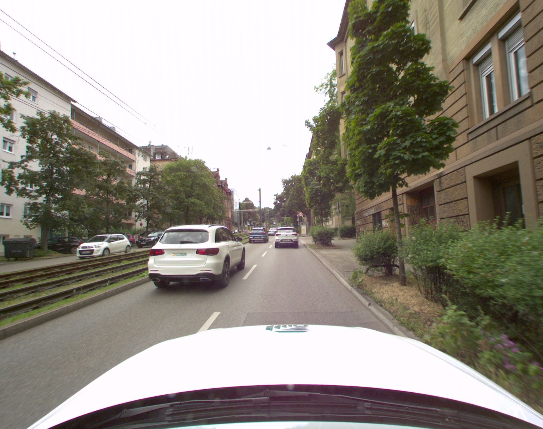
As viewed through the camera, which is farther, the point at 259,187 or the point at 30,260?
the point at 259,187

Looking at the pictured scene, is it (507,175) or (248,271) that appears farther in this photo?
(248,271)

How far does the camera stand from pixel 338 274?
7.40 meters

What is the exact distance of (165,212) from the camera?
34.5 m

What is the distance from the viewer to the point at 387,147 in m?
4.56

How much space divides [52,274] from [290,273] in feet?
26.9

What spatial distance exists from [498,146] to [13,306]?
10.6 m

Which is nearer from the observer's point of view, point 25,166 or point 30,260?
point 30,260

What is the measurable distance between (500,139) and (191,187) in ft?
149

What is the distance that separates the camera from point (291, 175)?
4455 cm

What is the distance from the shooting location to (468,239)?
111 inches

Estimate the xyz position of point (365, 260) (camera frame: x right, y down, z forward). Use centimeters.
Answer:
(220, 108, 597)

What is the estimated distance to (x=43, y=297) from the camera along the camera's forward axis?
20.9ft

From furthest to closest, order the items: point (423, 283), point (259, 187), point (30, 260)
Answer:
point (259, 187) → point (30, 260) → point (423, 283)

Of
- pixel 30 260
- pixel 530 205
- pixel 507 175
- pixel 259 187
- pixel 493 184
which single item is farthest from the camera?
pixel 259 187

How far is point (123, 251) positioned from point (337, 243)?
15.2 m

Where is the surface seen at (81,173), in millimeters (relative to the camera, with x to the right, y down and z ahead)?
(-14002, -2917, 20180)

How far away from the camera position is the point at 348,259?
10.1 meters

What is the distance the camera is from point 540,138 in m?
4.95

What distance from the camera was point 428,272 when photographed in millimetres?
3793

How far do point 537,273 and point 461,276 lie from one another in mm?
822

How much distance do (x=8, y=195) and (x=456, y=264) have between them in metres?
28.2

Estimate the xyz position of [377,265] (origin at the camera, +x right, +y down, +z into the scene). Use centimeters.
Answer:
(248, 117, 592)
